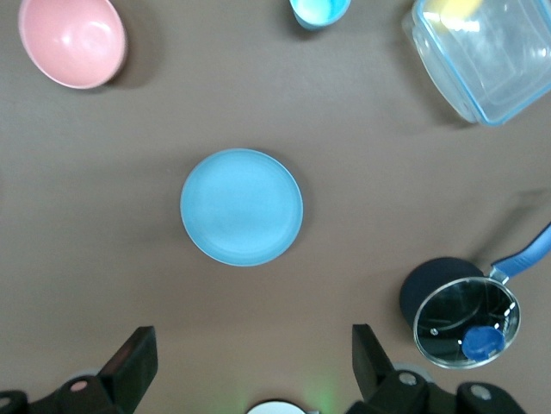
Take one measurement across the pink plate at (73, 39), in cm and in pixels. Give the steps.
Physical span: about 13.6 cm
Opposite edges: (23, 44), (126, 44)
Span in pixels = 126 - 23 = 103 px
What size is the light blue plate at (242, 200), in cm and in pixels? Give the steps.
Physical span: about 20.4 cm
Opposite edges: (181, 207), (302, 207)
Span in pixels = 302 - 181 = 121 px
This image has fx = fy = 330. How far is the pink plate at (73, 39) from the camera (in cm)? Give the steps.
Depth = focal length * physical span / span in pixels = 330 * 13.6 / 103 = 43.6 cm
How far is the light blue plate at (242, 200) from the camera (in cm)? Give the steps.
Depth = focal length * physical span / span in pixels = 330 * 20.4 / 121 = 55.6 cm
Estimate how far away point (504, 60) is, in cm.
44.8
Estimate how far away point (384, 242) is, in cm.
58.8
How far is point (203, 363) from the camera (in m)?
0.67
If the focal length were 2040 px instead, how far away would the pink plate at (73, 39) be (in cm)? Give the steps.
Depth = focal length * physical span / span in pixels = 2040 * 13.6 / 103 = 269.4 cm
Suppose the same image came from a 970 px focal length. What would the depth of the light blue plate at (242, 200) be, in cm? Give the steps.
Depth = focal length * physical span / span in pixels = 970 * 20.4 / 121 = 163.5 cm
